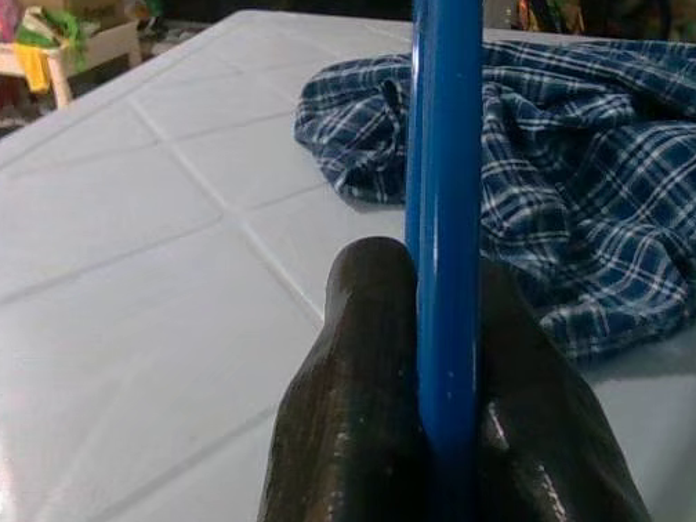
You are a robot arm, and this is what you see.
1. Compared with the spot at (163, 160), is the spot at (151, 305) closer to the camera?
yep
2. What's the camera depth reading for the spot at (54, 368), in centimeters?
around 20.2 cm
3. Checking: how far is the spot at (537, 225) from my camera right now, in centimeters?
around 24.0 cm
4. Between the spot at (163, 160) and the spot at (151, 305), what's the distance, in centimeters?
around 14.2 cm
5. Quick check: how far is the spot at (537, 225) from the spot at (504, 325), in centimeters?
around 18.2 cm
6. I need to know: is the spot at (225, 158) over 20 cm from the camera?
yep
